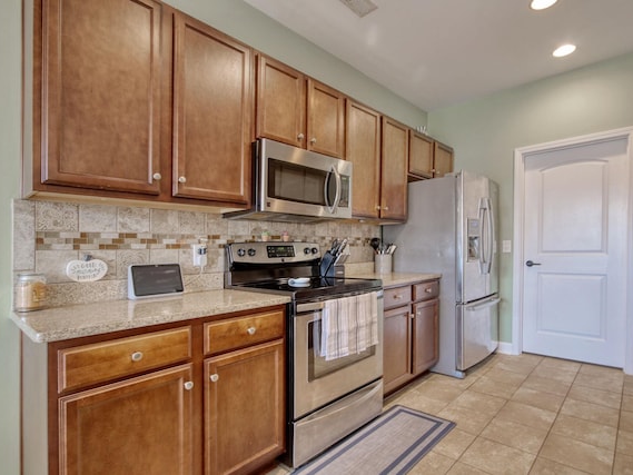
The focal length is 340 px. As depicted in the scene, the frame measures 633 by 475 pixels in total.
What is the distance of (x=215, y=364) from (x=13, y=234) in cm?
102

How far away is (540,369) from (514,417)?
44.4 inches

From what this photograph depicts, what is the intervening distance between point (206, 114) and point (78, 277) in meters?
1.00

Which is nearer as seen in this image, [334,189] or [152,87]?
[152,87]

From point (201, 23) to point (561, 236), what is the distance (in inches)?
141

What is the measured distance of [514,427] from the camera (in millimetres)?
2128

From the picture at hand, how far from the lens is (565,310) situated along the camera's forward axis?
3.35 m

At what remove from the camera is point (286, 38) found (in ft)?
8.58

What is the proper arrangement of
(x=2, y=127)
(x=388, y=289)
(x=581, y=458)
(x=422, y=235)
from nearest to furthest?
(x=2, y=127) < (x=581, y=458) < (x=388, y=289) < (x=422, y=235)

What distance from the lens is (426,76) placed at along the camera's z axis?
333 cm

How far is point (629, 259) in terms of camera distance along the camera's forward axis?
9.59ft

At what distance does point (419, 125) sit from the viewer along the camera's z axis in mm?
4102

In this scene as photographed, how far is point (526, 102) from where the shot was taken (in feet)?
11.5

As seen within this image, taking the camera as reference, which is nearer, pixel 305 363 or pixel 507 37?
pixel 305 363

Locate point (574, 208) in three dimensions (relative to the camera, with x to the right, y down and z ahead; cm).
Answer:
(252, -28, 329)

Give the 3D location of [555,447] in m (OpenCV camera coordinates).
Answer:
(1.35, 1.19, 1.91)

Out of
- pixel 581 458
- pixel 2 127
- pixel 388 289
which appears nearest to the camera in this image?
pixel 2 127

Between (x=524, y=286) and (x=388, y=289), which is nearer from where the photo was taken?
(x=388, y=289)

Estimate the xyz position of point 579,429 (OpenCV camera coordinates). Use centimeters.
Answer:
(162, 119, 208)

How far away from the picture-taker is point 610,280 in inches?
122

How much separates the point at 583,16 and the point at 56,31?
10.5 ft

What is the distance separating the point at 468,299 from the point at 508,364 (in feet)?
2.86

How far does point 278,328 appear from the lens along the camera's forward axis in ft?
5.76
